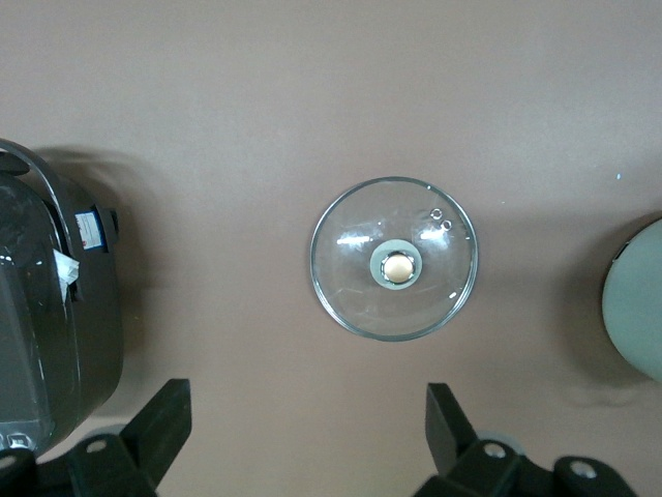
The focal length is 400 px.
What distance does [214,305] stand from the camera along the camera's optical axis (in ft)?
1.982

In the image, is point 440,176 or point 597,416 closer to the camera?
point 440,176

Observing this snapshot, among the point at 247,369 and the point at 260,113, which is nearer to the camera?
the point at 260,113

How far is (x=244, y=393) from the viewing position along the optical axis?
0.625 meters

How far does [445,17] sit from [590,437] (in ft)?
2.150

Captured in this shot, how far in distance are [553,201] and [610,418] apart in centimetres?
35.0

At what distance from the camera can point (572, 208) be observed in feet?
1.846

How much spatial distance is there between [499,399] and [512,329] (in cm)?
11.2

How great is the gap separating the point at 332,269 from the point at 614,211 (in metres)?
0.409

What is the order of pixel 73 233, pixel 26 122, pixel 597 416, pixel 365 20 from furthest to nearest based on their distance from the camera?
pixel 597 416 → pixel 26 122 → pixel 365 20 → pixel 73 233

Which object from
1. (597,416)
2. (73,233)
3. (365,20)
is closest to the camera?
(73,233)

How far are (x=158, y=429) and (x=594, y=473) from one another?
119mm

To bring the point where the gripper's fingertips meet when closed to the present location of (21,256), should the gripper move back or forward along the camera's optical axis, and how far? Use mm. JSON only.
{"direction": "forward", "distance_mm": 262}

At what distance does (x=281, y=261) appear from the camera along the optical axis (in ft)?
1.934

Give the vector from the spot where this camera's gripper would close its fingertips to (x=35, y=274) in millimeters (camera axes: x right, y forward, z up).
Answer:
(-315, 268, 38)

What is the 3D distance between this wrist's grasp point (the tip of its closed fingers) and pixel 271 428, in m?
0.524

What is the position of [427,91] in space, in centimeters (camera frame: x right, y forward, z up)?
(12.8, 54.5, 22.0)

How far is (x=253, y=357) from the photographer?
61.5cm

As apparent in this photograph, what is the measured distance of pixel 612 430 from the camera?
613 millimetres

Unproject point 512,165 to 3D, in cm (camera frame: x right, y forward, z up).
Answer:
(24.9, 55.6, 12.2)

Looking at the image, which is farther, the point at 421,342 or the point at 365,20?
the point at 421,342

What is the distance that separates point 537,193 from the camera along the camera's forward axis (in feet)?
1.841

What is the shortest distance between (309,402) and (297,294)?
0.174 m

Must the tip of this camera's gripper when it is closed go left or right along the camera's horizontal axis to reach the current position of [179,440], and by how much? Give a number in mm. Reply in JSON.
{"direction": "left", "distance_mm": 44}

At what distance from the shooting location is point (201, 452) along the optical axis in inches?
25.39

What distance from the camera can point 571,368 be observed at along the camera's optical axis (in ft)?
1.968

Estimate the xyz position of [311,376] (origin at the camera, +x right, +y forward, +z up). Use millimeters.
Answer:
(-34, 617, -190)
